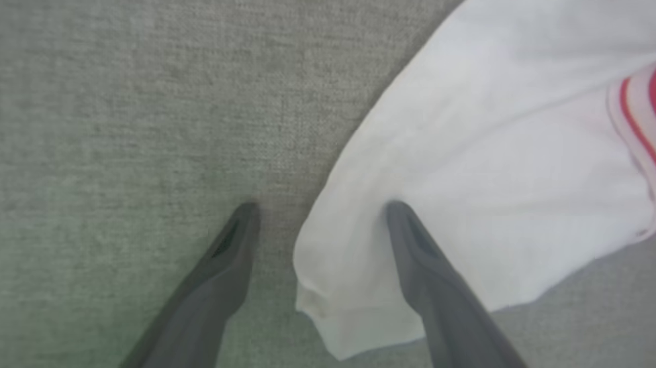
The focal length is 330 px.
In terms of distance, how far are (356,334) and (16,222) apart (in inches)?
4.04

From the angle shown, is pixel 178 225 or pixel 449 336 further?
pixel 178 225

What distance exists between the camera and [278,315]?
102mm

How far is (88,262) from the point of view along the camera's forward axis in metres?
0.089

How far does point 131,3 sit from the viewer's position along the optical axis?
0.278 ft

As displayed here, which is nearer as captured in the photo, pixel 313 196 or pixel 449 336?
pixel 449 336

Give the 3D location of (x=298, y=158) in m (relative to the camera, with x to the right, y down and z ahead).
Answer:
(-0.009, -0.008, 0.097)

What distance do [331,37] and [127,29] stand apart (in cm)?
5.4

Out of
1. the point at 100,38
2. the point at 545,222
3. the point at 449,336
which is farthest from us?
the point at 545,222

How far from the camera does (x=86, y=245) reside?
8.9 centimetres

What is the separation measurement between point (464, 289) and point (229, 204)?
0.065m

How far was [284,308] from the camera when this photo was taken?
10.3 cm

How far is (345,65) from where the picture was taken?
0.097 meters

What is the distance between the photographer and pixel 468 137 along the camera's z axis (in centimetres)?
10.4

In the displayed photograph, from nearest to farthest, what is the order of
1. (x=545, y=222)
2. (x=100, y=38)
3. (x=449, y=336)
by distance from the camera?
1. (x=449, y=336)
2. (x=100, y=38)
3. (x=545, y=222)

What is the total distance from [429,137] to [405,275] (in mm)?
43

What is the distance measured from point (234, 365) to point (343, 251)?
0.163 feet

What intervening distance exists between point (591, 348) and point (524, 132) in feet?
0.339

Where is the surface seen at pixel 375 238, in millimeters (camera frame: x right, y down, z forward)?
(15, 17, 103)

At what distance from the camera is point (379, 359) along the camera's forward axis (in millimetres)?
112

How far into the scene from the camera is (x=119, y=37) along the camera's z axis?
0.279 feet

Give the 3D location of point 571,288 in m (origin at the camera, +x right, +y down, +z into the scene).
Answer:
(0.097, 0.042, 0.126)
